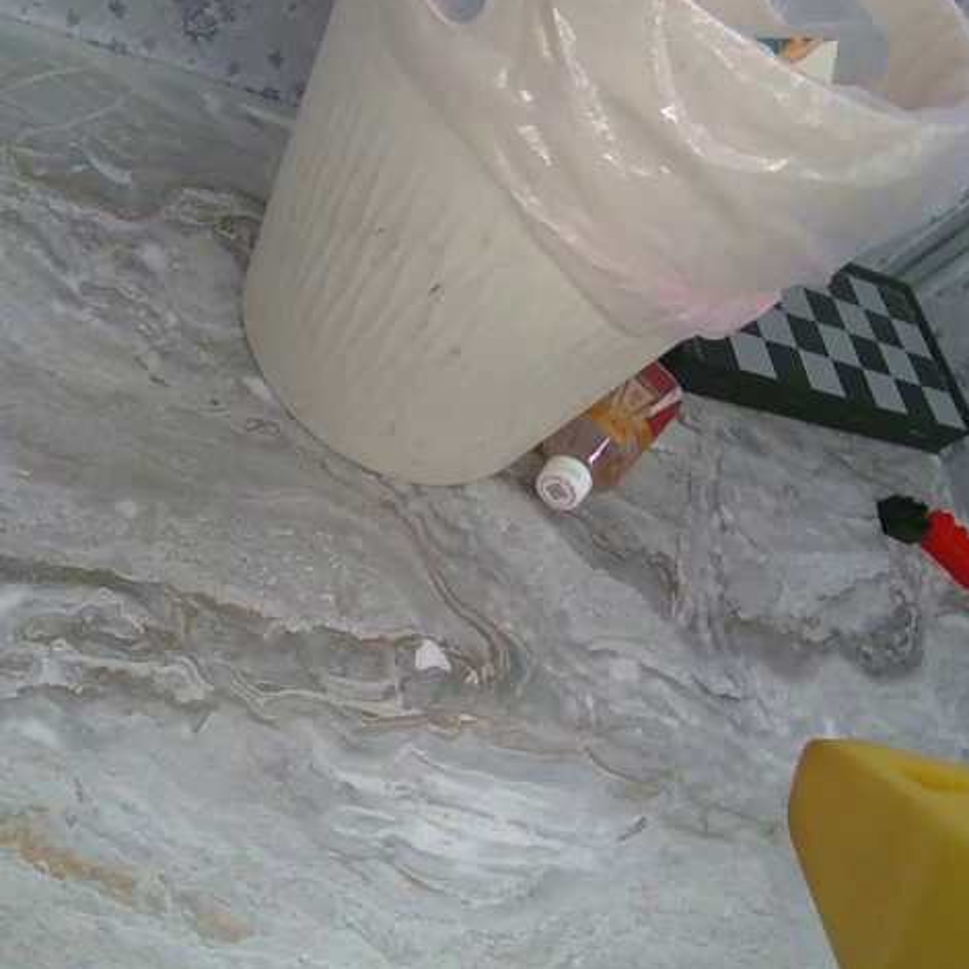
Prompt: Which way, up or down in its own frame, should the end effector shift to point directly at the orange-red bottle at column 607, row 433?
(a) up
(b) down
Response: b

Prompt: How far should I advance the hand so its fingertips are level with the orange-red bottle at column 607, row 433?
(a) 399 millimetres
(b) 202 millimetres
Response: a

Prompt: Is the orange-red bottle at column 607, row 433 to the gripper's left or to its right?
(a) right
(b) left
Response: a

